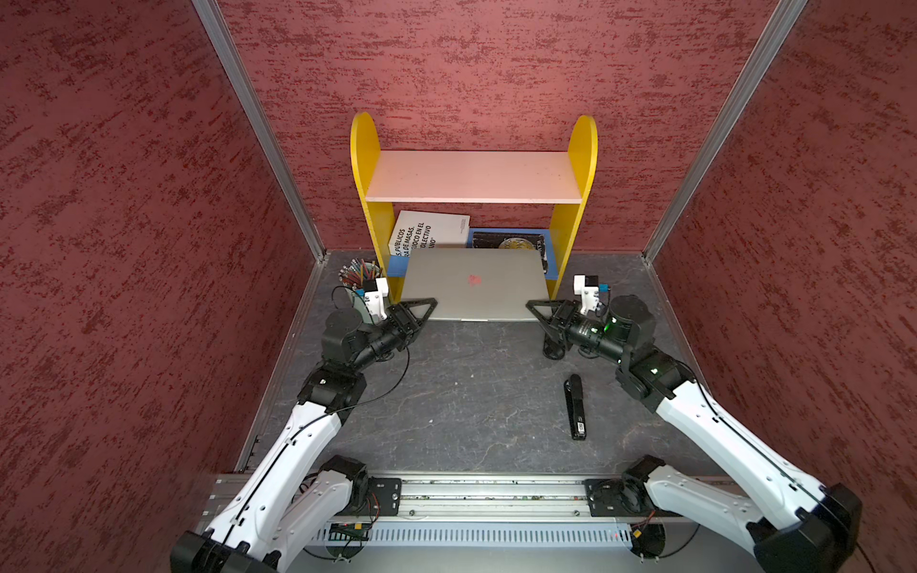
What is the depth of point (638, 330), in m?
0.513
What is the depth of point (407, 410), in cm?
87.8
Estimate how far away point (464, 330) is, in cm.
103.5
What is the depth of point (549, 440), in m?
0.835
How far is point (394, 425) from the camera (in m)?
0.857
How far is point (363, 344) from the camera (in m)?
0.562
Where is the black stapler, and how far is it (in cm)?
(578, 428), 82.1 cm
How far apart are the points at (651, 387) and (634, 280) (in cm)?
74.1
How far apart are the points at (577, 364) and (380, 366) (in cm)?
54.7
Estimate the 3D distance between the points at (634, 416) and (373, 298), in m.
0.706
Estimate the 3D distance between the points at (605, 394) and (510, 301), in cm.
44.0
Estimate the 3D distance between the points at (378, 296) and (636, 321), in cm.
45.2
